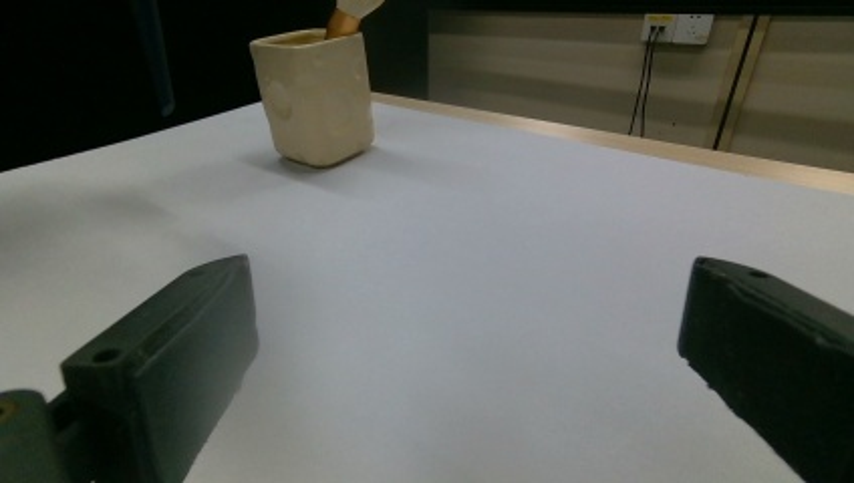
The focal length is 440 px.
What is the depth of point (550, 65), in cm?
147.9
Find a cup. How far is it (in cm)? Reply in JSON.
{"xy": [309, 67], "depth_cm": 35.7}
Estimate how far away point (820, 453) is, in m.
0.06
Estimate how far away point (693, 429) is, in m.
0.17
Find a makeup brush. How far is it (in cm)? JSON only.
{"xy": [343, 29], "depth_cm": 37.7}
